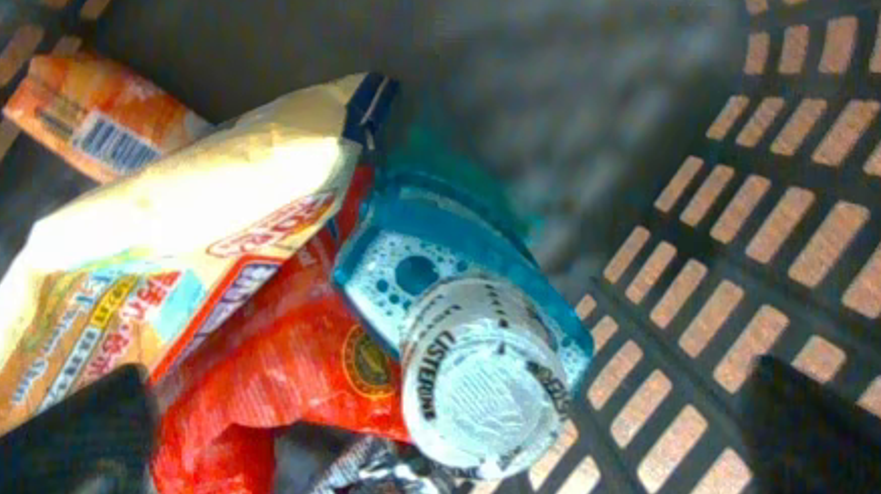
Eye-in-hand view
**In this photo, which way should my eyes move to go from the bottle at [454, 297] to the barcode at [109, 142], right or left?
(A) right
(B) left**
B

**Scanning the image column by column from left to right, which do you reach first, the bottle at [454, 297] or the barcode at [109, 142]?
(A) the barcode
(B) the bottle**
A

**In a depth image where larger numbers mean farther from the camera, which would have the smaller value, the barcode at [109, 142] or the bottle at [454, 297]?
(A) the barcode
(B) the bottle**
B

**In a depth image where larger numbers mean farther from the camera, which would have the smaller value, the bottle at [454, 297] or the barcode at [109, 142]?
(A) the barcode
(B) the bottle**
B

